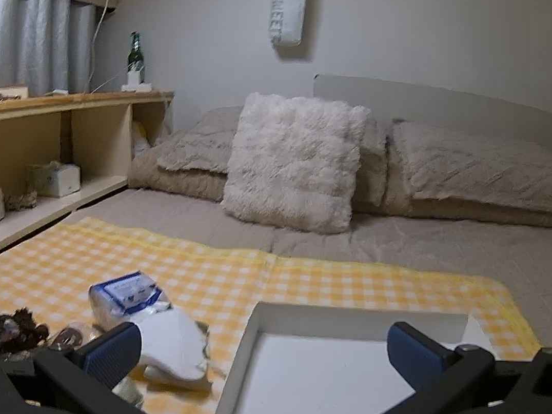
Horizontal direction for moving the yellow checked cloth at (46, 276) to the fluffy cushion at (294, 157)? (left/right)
right
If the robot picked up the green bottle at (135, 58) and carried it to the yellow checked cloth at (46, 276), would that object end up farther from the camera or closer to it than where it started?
closer
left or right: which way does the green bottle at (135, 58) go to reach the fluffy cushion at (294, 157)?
right
